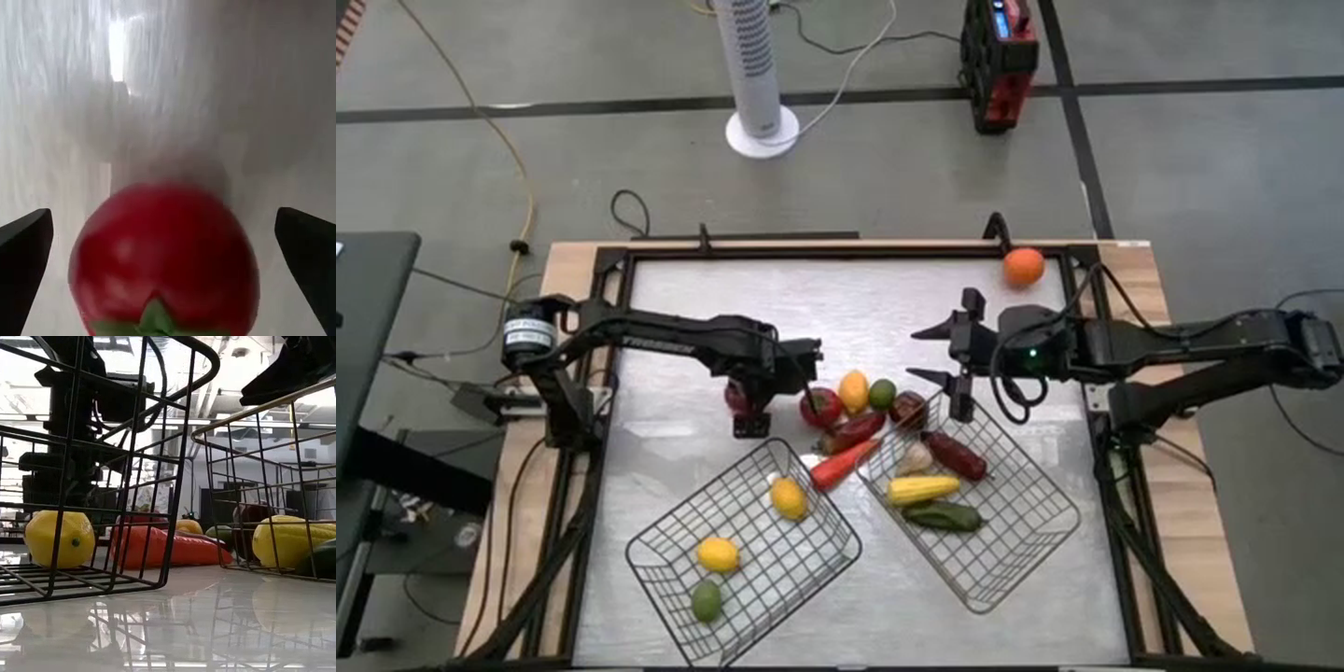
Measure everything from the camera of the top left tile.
If I want the fingers aimed exactly at the round red toy tomato at <163, 257>, how do I shift them without going forward, in millimetres? Reply in plain English.
Move the gripper 2 millimetres to the left and 0 millimetres down.
